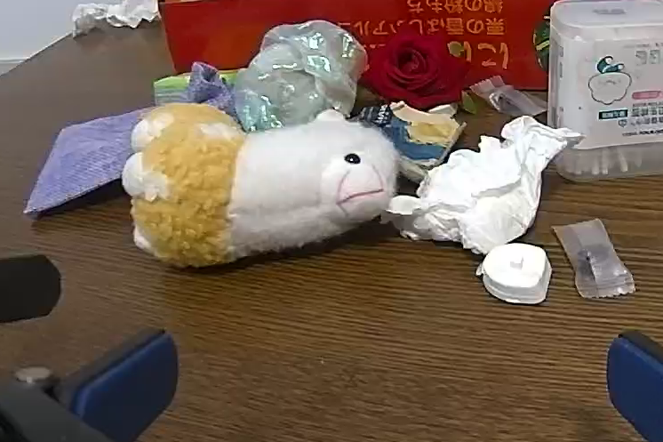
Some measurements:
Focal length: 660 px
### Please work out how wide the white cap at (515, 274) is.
approximately 1.2 inches

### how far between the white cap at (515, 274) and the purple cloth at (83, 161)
approximately 9.9 inches

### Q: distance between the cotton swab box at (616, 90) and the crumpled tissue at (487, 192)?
approximately 3.4 inches

